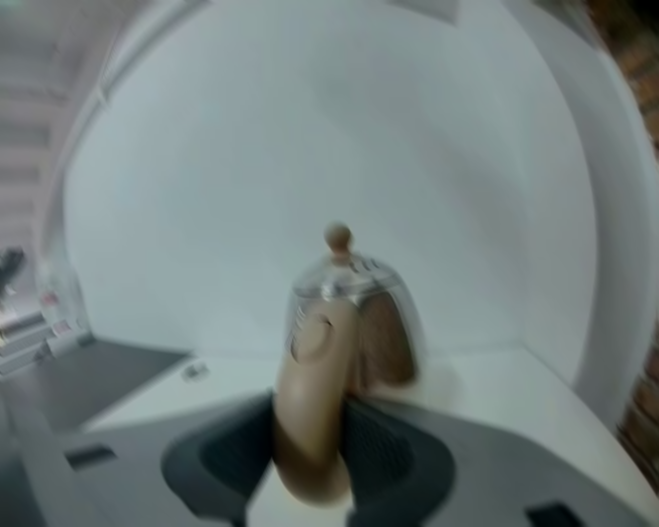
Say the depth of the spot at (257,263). 39.1 centimeters.
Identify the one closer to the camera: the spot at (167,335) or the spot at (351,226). The spot at (351,226).
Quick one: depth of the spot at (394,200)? 32.5 centimeters.
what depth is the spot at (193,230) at 42.3 centimeters.
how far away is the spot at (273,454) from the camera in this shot 7.6 centimeters.
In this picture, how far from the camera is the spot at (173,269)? 45.0 centimeters.
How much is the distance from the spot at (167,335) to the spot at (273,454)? 65.0 centimeters.
